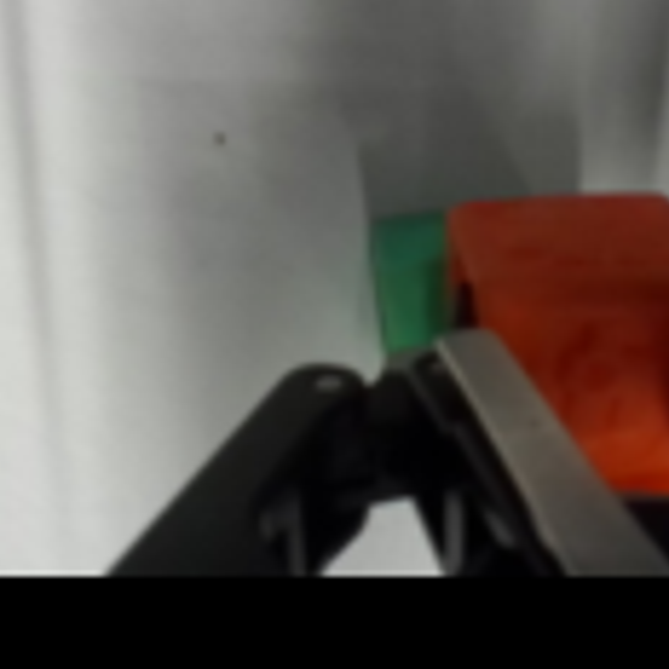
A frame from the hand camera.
What's the range from the camera to the red cube near 591,325 in cm?
I'd estimate 12.2 centimetres.
What's the range from the camera to the point at 498,475 in cm?
I'd estimate 8.7 centimetres.
What's the range from the camera to the green cube near 406,285 in cm?
I'd estimate 17.7 centimetres.
What's the range from the camera to the point at 175,539 in cm?
I'd estimate 8.8 centimetres.
